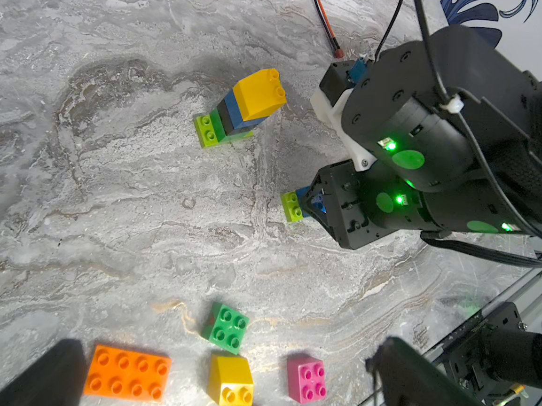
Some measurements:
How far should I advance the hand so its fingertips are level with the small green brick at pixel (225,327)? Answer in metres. Approx. 0.139 m
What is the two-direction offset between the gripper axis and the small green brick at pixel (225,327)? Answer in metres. Left: 0.006 m; down: 0.158 m
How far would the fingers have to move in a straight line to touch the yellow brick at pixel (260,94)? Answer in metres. Approx. 0.219 m
